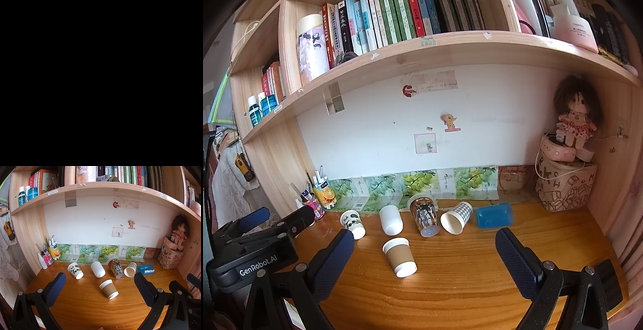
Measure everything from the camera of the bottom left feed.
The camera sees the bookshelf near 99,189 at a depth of 201 millimeters.
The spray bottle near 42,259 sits 467 millimeters from the camera.
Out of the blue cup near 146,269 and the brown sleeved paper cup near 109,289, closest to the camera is the brown sleeved paper cup.
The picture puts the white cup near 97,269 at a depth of 462 millimeters.
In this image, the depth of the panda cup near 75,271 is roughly 439 millimeters.
